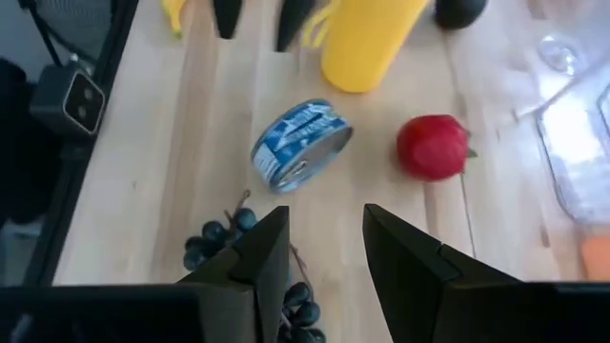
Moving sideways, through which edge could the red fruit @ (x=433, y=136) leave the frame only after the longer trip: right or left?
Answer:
left
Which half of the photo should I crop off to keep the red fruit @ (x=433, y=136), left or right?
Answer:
left
